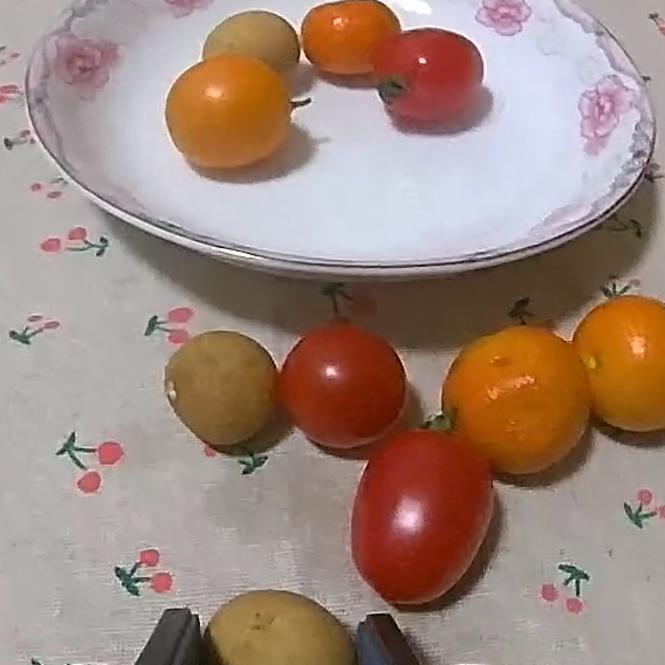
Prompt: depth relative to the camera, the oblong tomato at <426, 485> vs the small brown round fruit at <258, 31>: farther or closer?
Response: Closer

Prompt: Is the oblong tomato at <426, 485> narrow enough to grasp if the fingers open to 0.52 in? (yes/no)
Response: No

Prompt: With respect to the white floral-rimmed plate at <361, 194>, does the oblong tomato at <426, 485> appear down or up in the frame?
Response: Down

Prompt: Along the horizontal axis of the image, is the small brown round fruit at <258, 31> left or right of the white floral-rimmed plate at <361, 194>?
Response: Left

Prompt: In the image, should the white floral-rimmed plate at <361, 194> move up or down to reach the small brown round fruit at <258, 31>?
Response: Up

